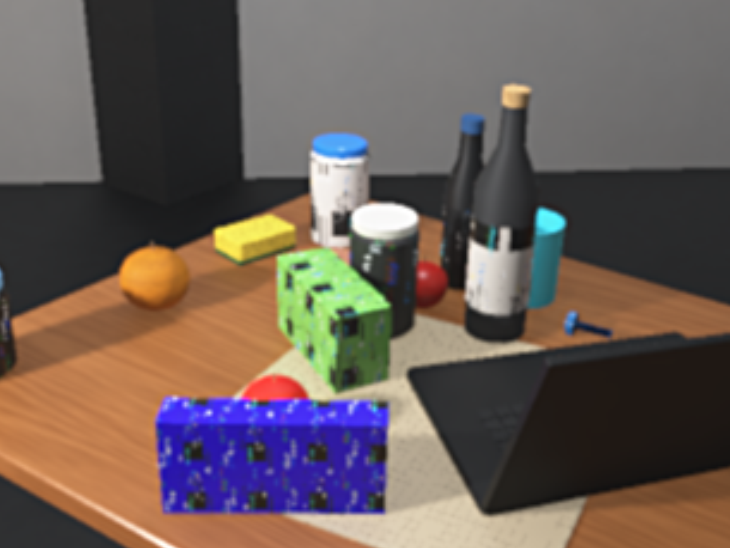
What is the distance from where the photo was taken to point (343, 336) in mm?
942

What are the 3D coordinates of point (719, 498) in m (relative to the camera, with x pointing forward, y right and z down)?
(0.819, 0.333, 0.213)

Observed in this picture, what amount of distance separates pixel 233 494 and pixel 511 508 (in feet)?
0.793

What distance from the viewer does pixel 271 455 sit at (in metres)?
0.774

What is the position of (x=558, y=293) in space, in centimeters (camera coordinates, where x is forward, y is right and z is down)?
(119.8, 26.2, 2.6)

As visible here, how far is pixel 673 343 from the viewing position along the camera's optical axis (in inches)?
25.74

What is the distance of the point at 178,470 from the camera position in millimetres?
783

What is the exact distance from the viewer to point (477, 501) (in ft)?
2.631

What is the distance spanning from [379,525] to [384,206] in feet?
1.330

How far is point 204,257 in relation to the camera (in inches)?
50.23

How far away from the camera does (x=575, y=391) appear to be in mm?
663

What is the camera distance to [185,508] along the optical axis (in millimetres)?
801

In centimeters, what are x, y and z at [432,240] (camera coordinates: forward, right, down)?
(134.6, 10.1, -5.0)

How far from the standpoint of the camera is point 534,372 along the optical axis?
0.991 m
